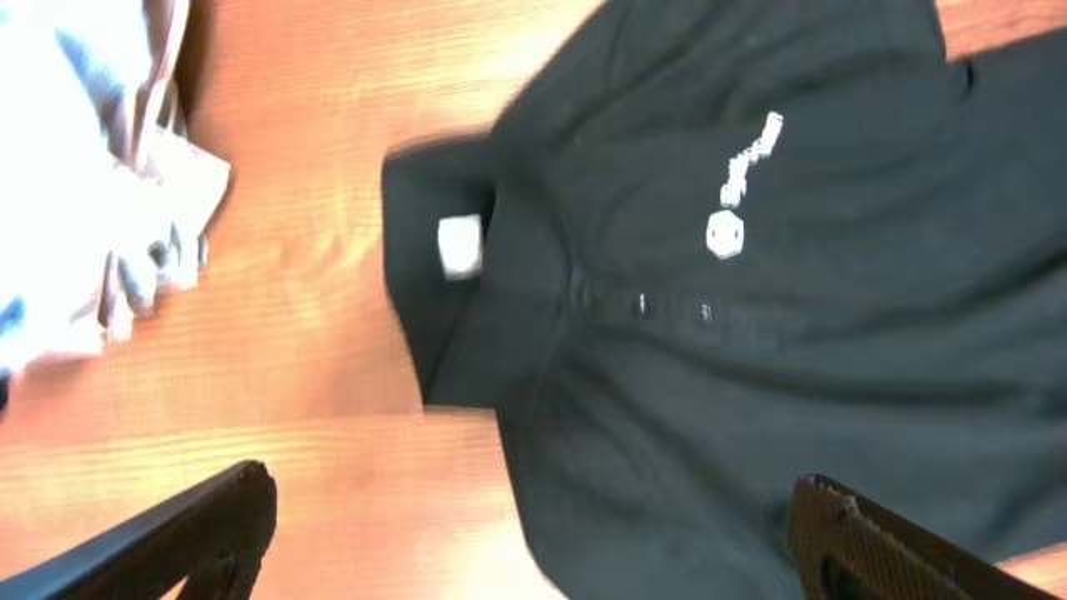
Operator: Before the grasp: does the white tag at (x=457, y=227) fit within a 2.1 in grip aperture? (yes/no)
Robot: yes
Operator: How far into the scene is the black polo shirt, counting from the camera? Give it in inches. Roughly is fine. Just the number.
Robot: 14
